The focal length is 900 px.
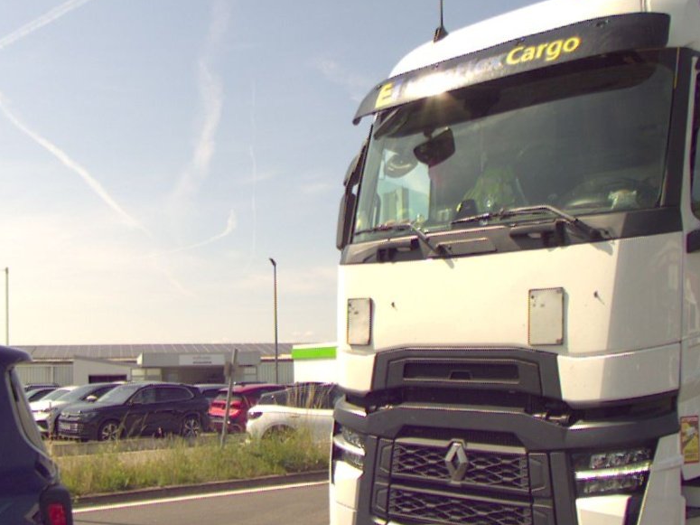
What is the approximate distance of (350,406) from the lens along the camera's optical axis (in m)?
6.19

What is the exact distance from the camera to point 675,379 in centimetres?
496

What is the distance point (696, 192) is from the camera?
584 centimetres

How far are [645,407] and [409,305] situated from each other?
5.17ft

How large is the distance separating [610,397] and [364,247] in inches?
75.6

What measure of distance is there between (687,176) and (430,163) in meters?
2.34

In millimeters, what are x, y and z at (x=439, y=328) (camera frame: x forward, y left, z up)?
(5711, -543, -404)

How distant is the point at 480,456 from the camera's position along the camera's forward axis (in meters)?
5.39

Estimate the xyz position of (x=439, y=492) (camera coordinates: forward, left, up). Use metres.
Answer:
(5.57, -0.55, -1.37)

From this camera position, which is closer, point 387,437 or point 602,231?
point 602,231

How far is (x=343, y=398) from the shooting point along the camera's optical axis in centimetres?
629

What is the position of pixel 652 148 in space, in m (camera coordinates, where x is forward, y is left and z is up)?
(5.72, -1.75, 0.62)

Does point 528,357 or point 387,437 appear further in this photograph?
point 387,437

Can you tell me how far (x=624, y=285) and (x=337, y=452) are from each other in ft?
7.52

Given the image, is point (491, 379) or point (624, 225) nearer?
point (624, 225)

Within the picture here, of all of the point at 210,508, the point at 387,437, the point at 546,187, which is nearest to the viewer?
the point at 387,437

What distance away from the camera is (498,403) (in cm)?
539

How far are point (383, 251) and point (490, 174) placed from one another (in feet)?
4.63

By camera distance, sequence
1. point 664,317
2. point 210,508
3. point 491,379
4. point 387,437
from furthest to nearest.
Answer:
1. point 210,508
2. point 387,437
3. point 491,379
4. point 664,317

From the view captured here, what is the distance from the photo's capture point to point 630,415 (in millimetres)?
4879

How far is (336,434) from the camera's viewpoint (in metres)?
6.34

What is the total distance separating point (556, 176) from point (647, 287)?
271cm

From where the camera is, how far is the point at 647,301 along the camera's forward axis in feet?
16.3
